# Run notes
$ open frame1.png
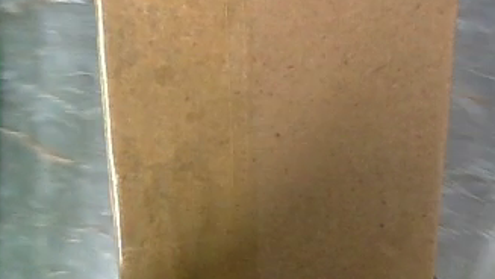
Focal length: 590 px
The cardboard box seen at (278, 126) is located 7.2 cm from the end effector's fingertips.
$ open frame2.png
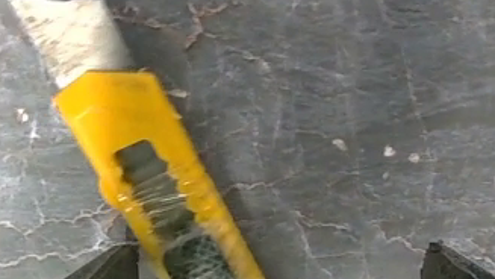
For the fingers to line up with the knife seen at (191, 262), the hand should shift 2.1 cm to the left.
